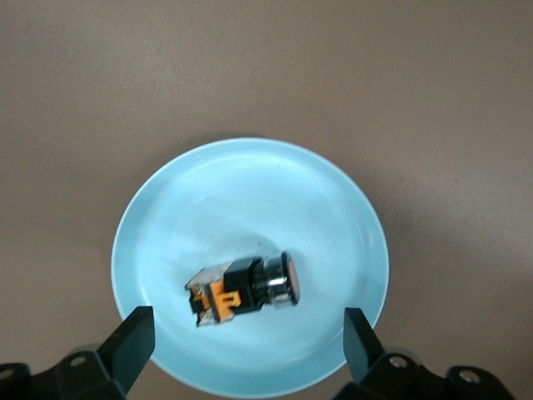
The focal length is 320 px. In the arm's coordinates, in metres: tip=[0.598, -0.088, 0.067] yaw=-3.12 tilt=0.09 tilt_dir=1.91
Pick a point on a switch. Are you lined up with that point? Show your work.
Switch: at (246, 287)
Spot straight below the gripper: (250, 296)
Error right in the image ≈ -0.003 m
Error up in the image ≈ 0.006 m
Image right, in the arm's axes = (cos(yaw), sin(yaw)) = (cos(-3.12), sin(-3.12)) = (-1.000, -0.022)
Image up, in the arm's axes = (-sin(yaw), cos(yaw)) = (0.022, -1.000)
Move = error right · image right + error up · image up = -0.003 · (-1.000, -0.022) + 0.006 · (0.022, -1.000) = (0.003, -0.006) m
Target = tip + move = (0.598, -0.088) + (0.003, -0.006) = (0.601, -0.094) m
Length of the move = √(0.003² + (-0.006)²) = 0.007 m
Lined up (within 0.02 m)? 0.007 < 0.02, so yes
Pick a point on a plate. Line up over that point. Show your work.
Plate: at (249, 192)
Spot straight below the gripper: (250, 296)
Error right in the image ≈ -0.001 m
Error up in the image ≈ 0.059 m
Image right, in the arm's axes = (cos(yaw), sin(yaw)) = (cos(-3.12), sin(-3.12)) = (-1.000, -0.022)
Image up, in the arm's axes = (-sin(yaw), cos(yaw)) = (0.022, -1.000)
Move = error right · image right + error up · image up = -0.001 · (-1.000, -0.022) + 0.059 · (0.022, -1.000) = (0.002, -0.059) m
Target = tip + move = (0.598, -0.088) + (0.002, -0.059) = (0.600, -0.147) m
Length of the move = √(0.002² + (-0.059)²) = 0.059 m
Lined up to begin with (within 0.02 m)? 0.059 ≥ 0.02, so no
